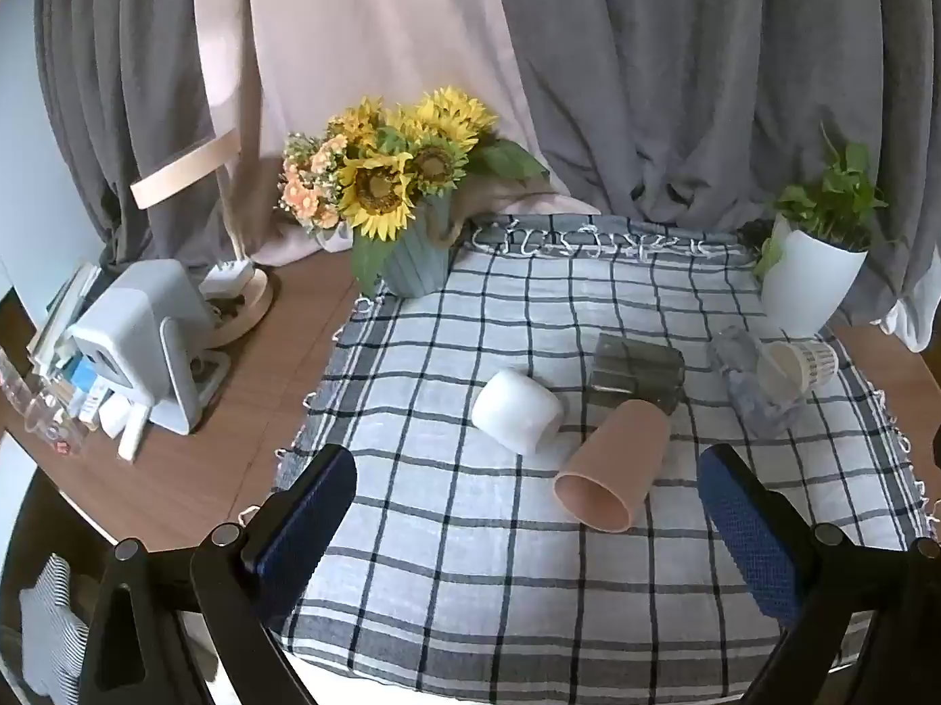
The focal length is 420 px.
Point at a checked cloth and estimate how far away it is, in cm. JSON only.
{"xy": [454, 582], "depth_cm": 29.4}
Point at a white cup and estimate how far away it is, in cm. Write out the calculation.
Position in the image: (521, 414)
Edge pixels: (498, 442), (538, 384)
Apparent size = √((538 - 498)² + (442 - 384)²) = 70 px
Real size ≈ 6.5 cm
Depth = focal length × real size / apparent size = 420 × 6.5 / 70 = 39.0 cm
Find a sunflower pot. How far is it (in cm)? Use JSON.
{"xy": [416, 268], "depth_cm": 54.3}
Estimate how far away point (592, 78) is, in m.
0.460
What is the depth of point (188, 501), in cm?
32.6
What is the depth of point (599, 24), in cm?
40.1
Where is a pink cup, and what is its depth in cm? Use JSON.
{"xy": [604, 484], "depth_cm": 28.8}
